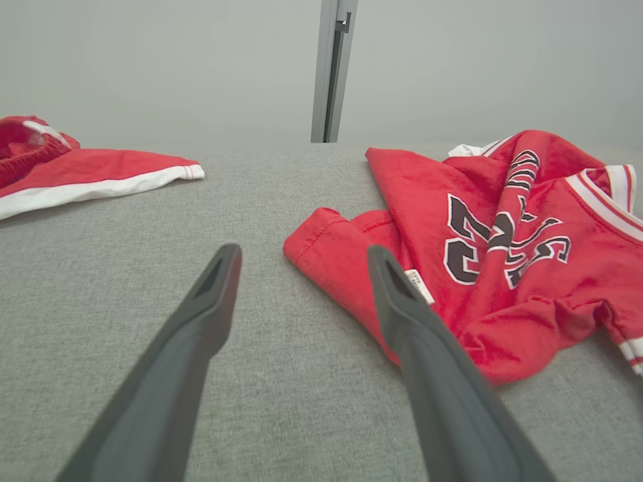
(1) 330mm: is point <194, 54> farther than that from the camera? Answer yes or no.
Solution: yes
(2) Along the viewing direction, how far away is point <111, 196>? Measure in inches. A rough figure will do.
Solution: around 11in
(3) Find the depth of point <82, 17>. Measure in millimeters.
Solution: around 530mm
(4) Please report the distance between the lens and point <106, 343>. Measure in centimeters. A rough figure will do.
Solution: around 18cm
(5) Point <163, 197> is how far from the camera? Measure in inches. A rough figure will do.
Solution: around 12in
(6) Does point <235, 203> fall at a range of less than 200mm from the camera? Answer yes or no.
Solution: no
